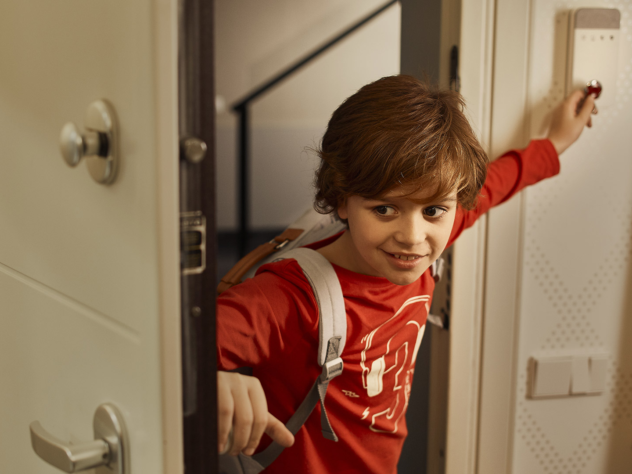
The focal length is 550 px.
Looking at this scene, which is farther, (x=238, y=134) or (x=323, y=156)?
(x=238, y=134)

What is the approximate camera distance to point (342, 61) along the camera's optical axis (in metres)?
4.47

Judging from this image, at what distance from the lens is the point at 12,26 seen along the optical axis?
2.09 feet

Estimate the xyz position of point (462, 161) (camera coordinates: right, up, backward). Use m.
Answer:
(0.23, 0.12, -0.87)

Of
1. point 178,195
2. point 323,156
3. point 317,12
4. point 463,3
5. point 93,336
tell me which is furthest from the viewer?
point 317,12

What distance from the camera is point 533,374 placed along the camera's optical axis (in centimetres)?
132

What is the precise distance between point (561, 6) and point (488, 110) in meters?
0.27

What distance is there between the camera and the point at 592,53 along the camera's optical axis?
1.21 meters

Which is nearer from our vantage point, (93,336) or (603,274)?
(93,336)

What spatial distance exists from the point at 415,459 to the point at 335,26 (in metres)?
3.84

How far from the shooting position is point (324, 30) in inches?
179

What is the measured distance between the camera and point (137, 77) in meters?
0.46

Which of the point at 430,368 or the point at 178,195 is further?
the point at 430,368

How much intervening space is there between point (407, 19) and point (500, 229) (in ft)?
2.00

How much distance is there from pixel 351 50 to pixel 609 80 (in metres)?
3.43

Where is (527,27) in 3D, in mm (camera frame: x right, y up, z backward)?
(453, 449, -1181)

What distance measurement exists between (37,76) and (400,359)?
0.75 metres

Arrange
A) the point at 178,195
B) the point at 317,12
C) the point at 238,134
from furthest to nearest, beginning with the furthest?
the point at 317,12 > the point at 238,134 > the point at 178,195

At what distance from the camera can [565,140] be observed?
1.19m

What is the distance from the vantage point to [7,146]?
0.67 meters

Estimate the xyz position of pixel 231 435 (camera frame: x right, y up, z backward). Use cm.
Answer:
(-9, -22, -61)

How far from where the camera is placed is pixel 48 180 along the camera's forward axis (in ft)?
1.97

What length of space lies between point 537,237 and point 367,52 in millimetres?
3487
